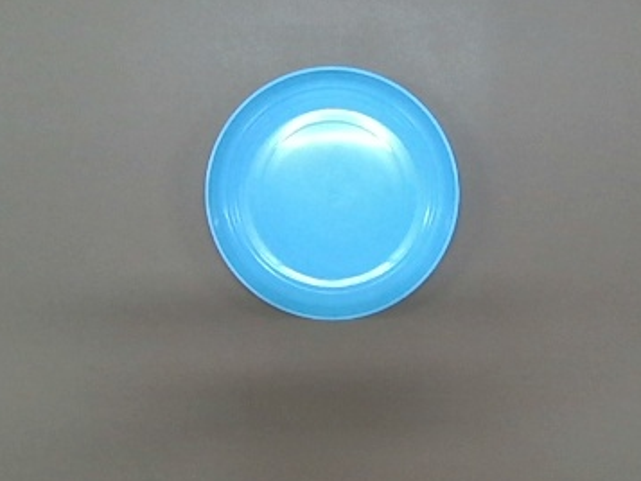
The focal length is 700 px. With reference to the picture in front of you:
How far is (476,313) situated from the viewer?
57.7 centimetres

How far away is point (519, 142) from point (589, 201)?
0.077 metres

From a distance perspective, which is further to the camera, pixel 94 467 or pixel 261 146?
pixel 94 467

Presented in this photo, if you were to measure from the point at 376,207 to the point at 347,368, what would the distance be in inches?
5.46

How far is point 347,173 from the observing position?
55.9cm

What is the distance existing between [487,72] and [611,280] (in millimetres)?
202

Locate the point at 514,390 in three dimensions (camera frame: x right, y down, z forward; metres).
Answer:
(0.166, 0.128, 0.585)

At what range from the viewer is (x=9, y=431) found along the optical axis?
594 mm

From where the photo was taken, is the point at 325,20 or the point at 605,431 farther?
the point at 605,431

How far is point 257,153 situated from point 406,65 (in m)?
0.138

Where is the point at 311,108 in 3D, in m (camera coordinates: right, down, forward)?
(-0.007, -0.104, 0.552)

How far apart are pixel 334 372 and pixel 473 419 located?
0.126 meters

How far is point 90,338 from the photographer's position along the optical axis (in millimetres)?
584

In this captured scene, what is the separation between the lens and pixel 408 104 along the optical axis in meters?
0.536

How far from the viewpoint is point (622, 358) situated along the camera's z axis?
1.905 ft

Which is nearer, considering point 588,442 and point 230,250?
point 230,250

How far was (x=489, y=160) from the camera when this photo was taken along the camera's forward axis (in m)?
0.563

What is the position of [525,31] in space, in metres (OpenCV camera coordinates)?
(0.163, -0.167, 0.550)

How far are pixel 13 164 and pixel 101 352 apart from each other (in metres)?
0.168

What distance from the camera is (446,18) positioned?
55.0cm

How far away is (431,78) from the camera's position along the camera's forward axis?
555mm
